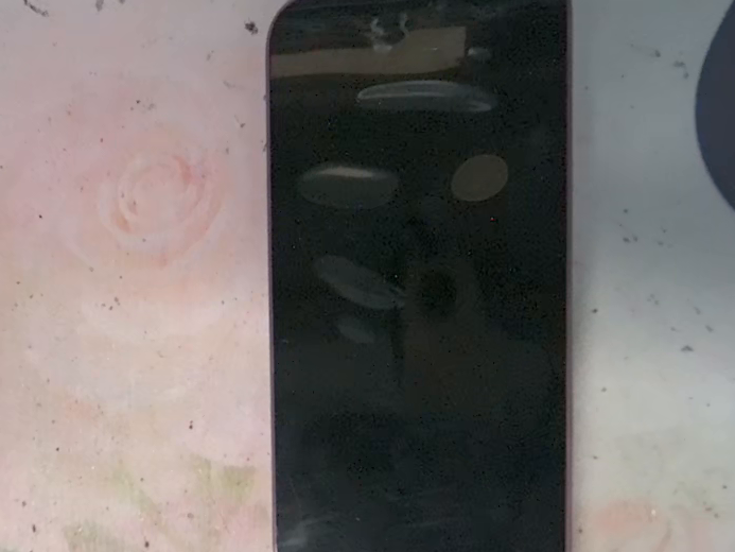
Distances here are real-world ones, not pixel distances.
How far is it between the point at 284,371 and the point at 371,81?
0.072m

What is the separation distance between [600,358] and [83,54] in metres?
0.162

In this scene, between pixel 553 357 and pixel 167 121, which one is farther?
pixel 167 121

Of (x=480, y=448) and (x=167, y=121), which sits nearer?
(x=480, y=448)

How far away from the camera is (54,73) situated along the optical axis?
0.682 ft

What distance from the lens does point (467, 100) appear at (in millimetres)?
187

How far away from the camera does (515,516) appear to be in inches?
7.18

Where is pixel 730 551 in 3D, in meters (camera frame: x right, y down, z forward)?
(0.079, 0.060, 0.187)

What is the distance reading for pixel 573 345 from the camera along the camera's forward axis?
19.2cm

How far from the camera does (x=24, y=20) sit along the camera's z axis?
0.210 metres

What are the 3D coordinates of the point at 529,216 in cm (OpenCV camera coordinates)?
(3.5, -1.2, 18.5)

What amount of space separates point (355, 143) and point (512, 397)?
0.069m

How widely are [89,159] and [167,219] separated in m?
0.031

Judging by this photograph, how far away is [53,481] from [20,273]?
6.1 cm

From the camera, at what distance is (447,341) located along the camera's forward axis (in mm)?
185

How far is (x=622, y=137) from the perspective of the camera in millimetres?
195

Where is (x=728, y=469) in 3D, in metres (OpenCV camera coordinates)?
(0.079, 0.043, 0.188)

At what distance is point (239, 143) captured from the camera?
202mm

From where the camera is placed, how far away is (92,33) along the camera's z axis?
208 millimetres

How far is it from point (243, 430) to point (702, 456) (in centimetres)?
10.9
